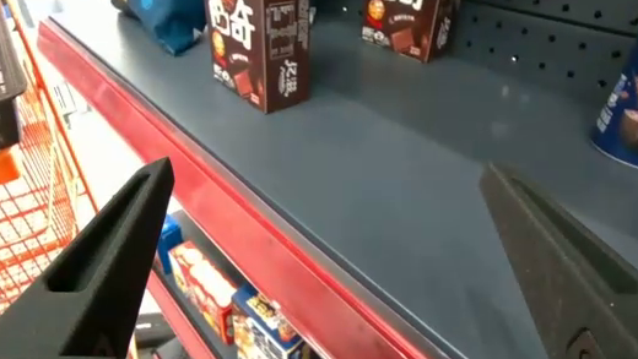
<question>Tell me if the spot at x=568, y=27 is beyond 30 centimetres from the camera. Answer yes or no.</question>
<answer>yes</answer>
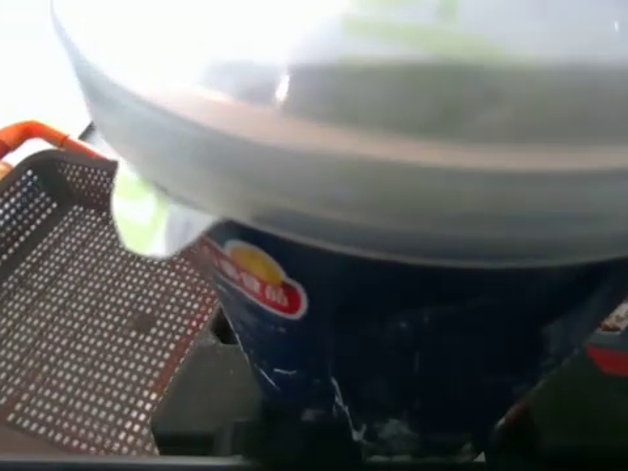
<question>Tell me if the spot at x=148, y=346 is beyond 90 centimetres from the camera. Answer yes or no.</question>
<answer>no</answer>
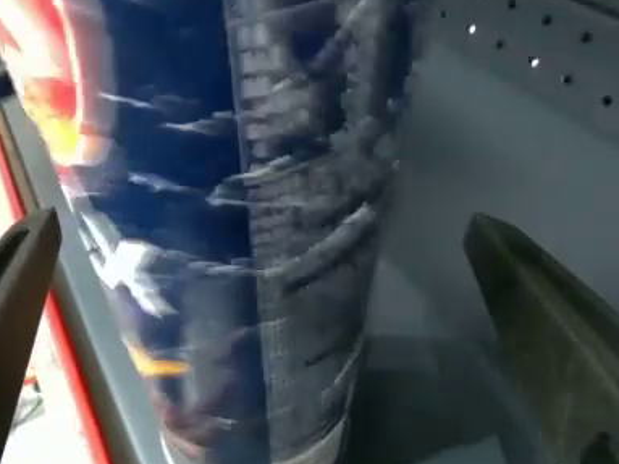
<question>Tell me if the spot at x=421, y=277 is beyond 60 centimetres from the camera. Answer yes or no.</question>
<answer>no</answer>
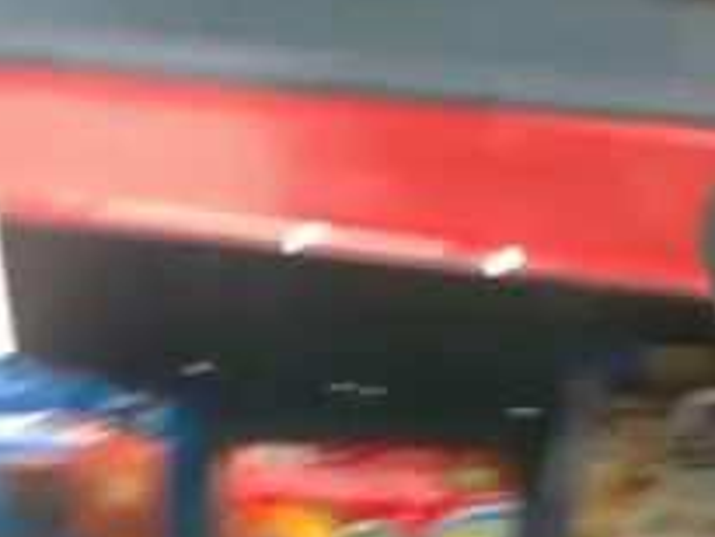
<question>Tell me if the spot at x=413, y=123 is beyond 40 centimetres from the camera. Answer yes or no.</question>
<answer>no</answer>
